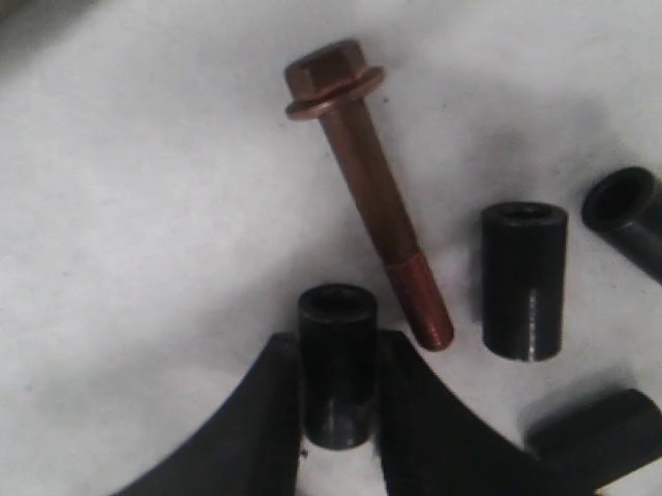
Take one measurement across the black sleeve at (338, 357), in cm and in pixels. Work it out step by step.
Real size ≈ 3.5 cm
Opposite edges: (338, 283), (338, 450)
Apparent size = 450 − 283 = 167 px
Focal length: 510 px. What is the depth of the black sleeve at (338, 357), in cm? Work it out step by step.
Depth = focal length × real size ÷ apparent size = 510 × 3.5 ÷ 167 = 10.7 cm
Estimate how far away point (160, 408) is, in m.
0.121
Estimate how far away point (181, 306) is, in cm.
11.4
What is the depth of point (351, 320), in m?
0.102
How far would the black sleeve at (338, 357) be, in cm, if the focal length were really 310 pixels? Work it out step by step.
Depth = focal length × real size ÷ apparent size = 310 × 3.5 ÷ 167 = 6.5 cm
